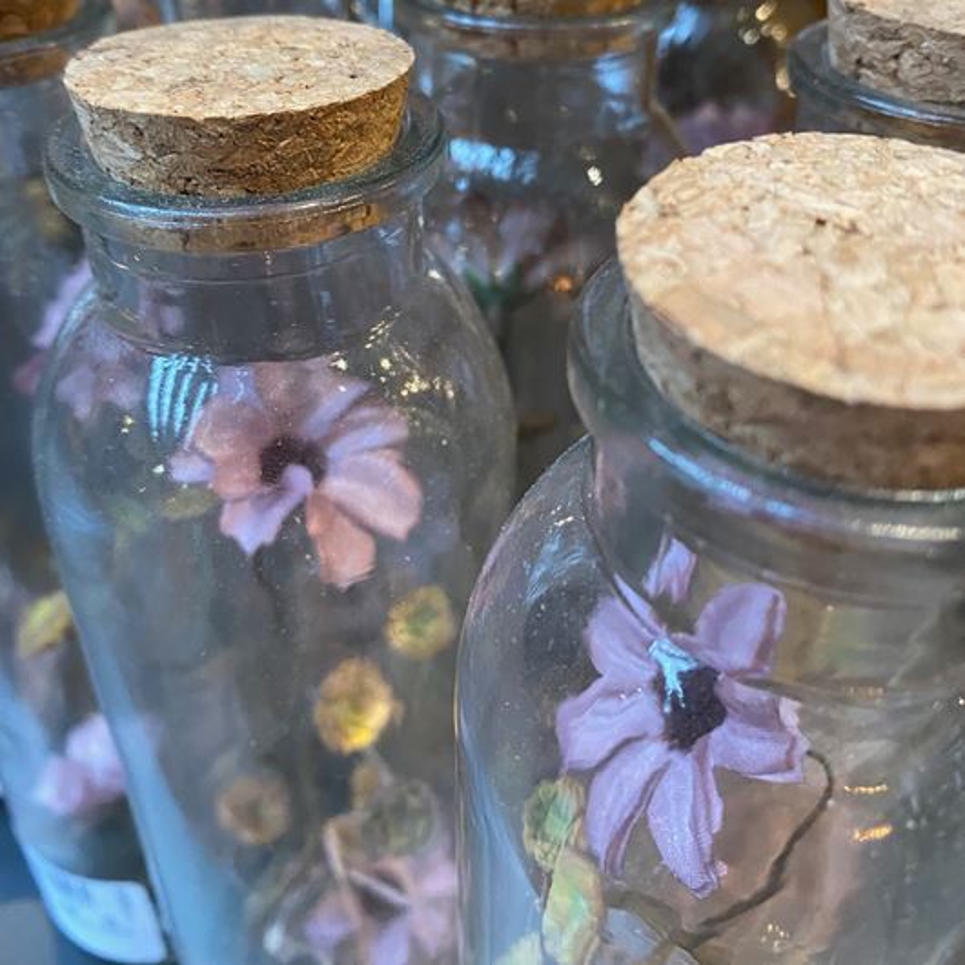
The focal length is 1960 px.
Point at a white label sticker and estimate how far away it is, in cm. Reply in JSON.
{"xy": [101, 913], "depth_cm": 32.8}
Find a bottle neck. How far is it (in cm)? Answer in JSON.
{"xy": [257, 290], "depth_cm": 24.0}
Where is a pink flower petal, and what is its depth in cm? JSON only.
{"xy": [689, 820], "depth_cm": 21.8}
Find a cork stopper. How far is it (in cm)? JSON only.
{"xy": [241, 104], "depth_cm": 22.0}
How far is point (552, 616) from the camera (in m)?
0.22
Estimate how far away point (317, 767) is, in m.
0.30
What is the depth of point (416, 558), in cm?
27.1
